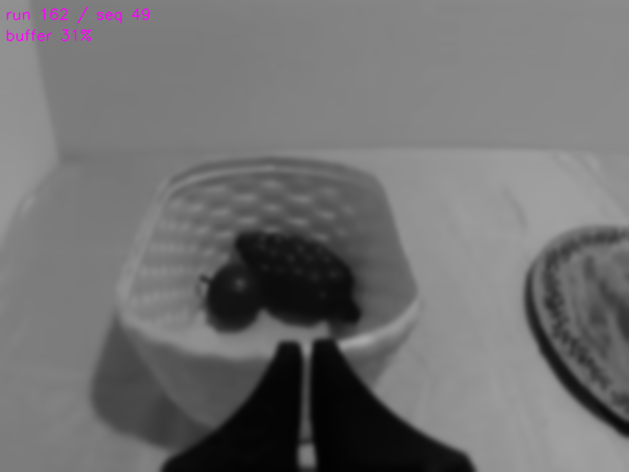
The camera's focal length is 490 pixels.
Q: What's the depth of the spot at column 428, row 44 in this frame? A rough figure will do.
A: 64 centimeters
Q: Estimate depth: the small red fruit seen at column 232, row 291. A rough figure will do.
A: 39 centimeters
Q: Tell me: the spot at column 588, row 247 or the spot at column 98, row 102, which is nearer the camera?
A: the spot at column 588, row 247
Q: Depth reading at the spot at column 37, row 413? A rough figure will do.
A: 33 centimeters
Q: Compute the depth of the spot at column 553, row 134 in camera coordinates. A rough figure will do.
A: 72 centimeters
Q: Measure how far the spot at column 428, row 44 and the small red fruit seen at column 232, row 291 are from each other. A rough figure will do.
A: 47 centimeters
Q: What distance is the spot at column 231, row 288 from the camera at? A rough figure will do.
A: 39 centimeters
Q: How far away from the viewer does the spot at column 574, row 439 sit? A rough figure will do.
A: 30 centimeters
